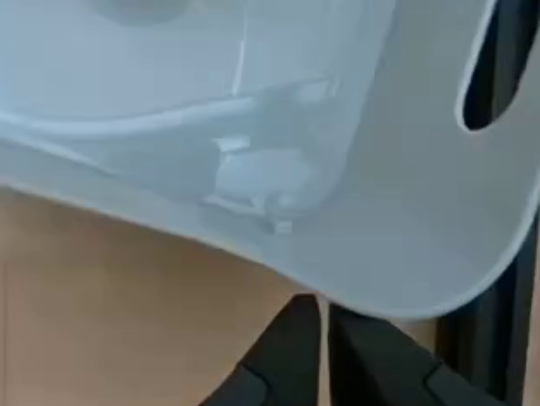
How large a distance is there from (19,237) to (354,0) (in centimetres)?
11.7

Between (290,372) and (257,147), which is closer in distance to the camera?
(290,372)

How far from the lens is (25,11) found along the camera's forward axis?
0.484 ft

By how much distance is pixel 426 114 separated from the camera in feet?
0.468

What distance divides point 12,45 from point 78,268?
0.063m

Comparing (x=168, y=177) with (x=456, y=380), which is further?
(x=168, y=177)

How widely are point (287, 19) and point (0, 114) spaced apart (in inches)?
3.27

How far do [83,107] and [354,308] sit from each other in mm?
98

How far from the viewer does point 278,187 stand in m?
0.164

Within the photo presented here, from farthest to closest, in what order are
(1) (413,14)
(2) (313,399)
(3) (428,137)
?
(1) (413,14)
(3) (428,137)
(2) (313,399)

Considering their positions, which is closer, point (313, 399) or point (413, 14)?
point (313, 399)

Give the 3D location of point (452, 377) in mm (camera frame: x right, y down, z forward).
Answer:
(23, 22, 69)

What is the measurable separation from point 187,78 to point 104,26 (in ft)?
0.085

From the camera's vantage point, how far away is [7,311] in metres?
0.154

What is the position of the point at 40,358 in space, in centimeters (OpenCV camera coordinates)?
(-6.6, 4.4, 15.7)

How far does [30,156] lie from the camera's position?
0.148 meters

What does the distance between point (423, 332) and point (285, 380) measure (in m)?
0.124

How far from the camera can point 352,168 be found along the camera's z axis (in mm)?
163

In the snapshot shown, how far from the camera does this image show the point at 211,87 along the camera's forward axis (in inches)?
6.22

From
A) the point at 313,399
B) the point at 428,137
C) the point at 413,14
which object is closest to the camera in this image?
the point at 313,399

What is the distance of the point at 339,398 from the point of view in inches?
3.42

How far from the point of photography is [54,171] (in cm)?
14.8

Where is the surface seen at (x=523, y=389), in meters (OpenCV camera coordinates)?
(0.084, 0.062, 0.184)
